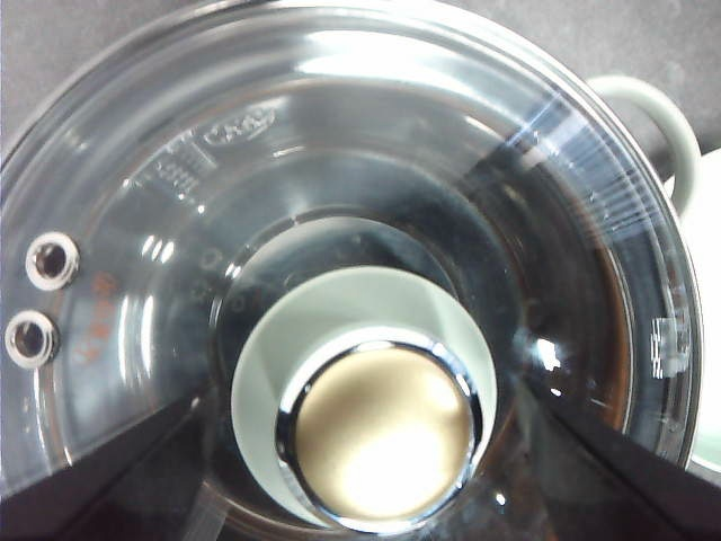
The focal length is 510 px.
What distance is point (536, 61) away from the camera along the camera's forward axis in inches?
6.50

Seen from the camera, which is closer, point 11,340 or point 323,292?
point 323,292

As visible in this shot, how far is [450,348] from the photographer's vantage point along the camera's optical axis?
0.115 meters

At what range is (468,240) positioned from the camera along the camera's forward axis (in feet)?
0.851

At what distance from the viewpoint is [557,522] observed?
0.344 feet

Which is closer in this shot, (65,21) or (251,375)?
(251,375)

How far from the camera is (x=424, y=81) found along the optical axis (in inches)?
6.80

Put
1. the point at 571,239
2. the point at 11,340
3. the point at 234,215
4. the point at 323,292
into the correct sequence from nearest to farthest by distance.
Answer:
the point at 323,292 → the point at 11,340 → the point at 571,239 → the point at 234,215

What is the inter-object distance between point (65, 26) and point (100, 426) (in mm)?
237

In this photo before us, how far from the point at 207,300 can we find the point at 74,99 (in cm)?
11.3

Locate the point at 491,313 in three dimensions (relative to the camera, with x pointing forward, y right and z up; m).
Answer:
(0.262, 0.060, -0.023)

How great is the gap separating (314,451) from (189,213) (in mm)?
130

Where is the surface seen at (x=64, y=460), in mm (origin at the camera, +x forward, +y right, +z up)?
(175, -106, -65)

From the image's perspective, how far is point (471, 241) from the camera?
0.258 metres

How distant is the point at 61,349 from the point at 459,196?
176 millimetres

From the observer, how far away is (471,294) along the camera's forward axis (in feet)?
0.861

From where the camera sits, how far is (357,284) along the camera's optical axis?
131mm

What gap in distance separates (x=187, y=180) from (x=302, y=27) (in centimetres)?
7.2

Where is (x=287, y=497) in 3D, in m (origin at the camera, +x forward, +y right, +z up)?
(0.132, -0.022, -0.058)

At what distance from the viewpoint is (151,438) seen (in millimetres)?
95

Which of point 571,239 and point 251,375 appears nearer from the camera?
point 251,375

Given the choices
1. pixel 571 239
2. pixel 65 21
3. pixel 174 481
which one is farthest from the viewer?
pixel 65 21

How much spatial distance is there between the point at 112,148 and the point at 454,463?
134mm
